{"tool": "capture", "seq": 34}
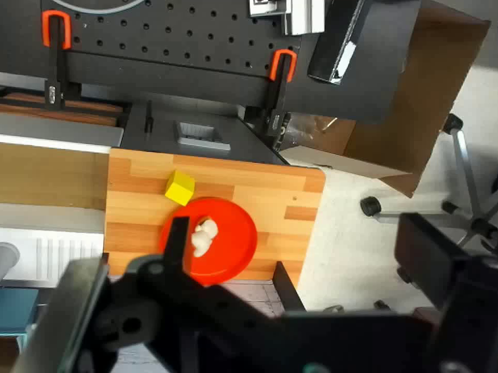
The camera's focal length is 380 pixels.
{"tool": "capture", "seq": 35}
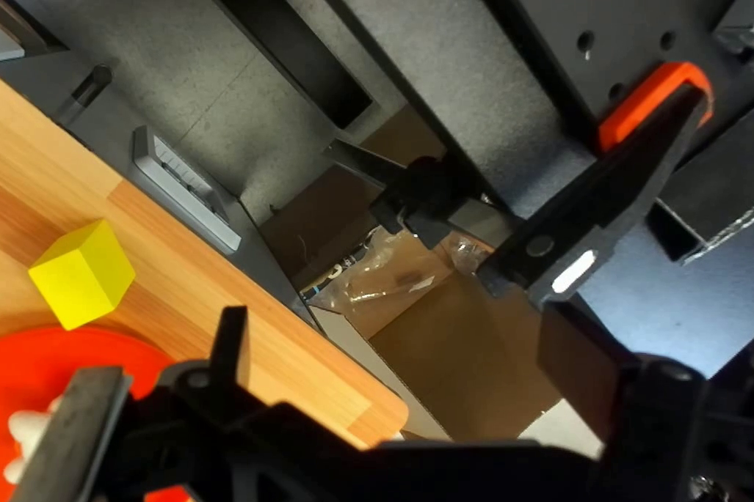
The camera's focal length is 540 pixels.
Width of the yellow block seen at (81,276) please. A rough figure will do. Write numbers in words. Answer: Five centimetres
